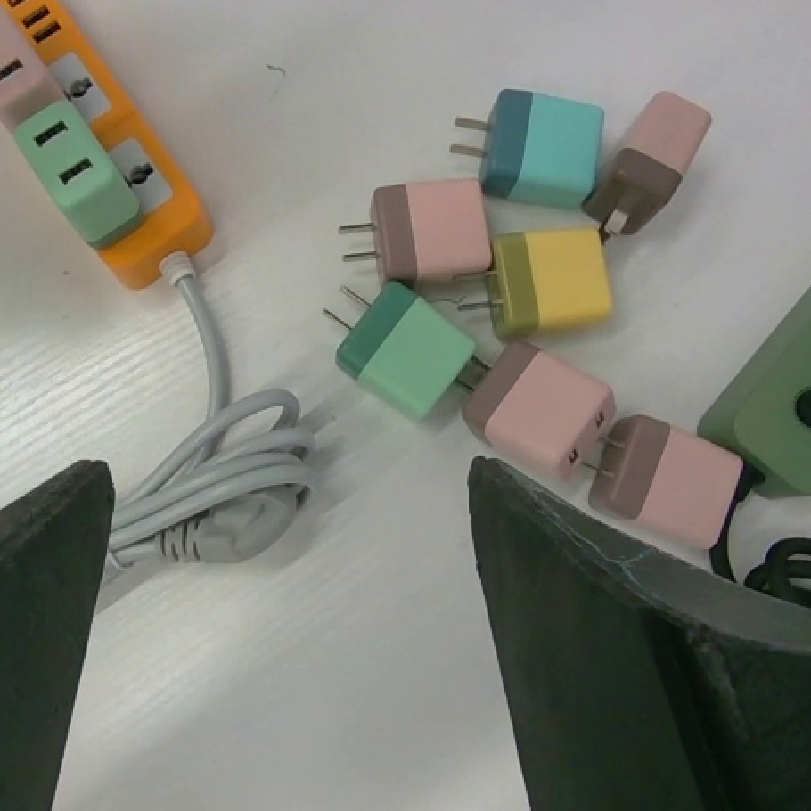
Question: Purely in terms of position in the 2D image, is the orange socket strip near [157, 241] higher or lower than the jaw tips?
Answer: higher

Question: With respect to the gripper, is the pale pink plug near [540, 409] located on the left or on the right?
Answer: right

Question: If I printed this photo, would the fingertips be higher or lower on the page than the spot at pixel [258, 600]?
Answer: higher

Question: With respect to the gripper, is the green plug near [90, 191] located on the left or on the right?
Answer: left

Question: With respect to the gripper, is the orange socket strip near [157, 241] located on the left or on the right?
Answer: left

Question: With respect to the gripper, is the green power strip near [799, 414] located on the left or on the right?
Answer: right

